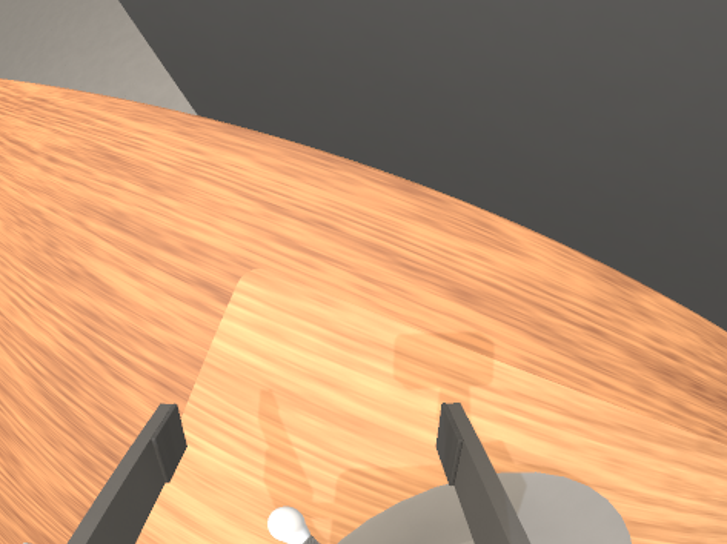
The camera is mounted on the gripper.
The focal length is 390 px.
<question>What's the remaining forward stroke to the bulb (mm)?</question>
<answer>28</answer>
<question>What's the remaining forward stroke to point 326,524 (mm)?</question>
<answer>43</answer>
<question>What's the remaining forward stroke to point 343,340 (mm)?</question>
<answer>91</answer>
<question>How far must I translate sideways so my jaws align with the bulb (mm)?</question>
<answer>left 11</answer>
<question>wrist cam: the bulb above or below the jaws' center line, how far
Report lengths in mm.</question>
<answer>down 93</answer>
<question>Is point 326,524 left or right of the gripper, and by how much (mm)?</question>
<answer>right 6</answer>
